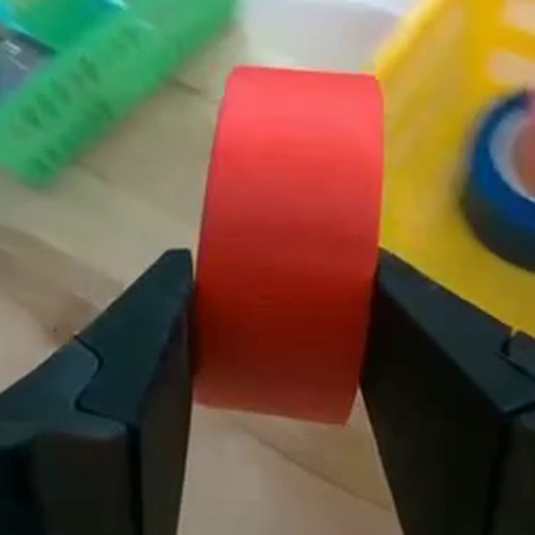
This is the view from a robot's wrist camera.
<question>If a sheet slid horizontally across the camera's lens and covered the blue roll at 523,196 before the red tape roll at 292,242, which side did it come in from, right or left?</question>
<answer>Right.</answer>
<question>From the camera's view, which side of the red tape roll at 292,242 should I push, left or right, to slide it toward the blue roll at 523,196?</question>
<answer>Left.</answer>
